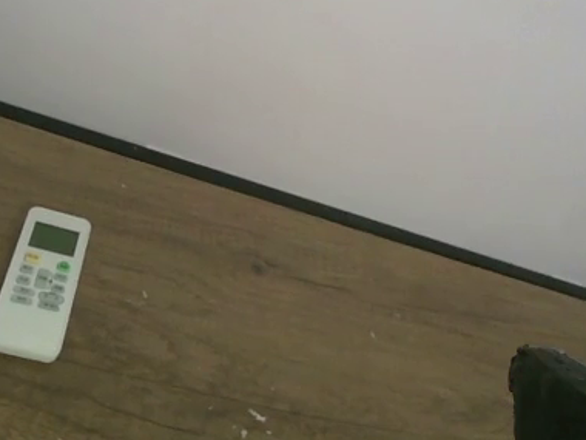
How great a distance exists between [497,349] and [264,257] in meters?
0.266

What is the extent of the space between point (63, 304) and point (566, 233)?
58.5 cm

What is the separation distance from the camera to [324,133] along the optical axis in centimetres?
63.3

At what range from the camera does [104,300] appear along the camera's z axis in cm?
49.3

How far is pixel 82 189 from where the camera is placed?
1.815 feet

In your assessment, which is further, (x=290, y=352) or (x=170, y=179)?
(x=170, y=179)

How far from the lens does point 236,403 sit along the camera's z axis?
19.35 inches

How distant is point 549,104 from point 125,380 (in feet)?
1.545

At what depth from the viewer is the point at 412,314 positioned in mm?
645

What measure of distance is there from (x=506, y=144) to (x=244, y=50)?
29.3 centimetres

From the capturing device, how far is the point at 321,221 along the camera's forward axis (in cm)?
67.4

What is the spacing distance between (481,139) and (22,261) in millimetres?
462

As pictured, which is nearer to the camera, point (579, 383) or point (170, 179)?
point (579, 383)

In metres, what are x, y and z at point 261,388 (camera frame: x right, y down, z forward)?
(-0.028, 0.138, 0.511)

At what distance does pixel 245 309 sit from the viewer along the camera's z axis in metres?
0.554

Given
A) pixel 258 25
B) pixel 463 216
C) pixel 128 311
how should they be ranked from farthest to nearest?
pixel 463 216
pixel 258 25
pixel 128 311

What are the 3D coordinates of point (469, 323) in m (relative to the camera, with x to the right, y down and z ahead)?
(0.184, 0.108, 0.675)

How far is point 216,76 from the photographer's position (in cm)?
57.5

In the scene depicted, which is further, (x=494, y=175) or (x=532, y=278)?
(x=532, y=278)

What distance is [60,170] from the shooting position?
554 mm

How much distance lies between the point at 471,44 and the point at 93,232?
1.255 feet

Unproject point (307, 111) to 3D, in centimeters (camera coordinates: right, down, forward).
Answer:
(1.4, -11.0, 61.1)

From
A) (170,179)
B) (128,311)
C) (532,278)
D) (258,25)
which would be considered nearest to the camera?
(128,311)
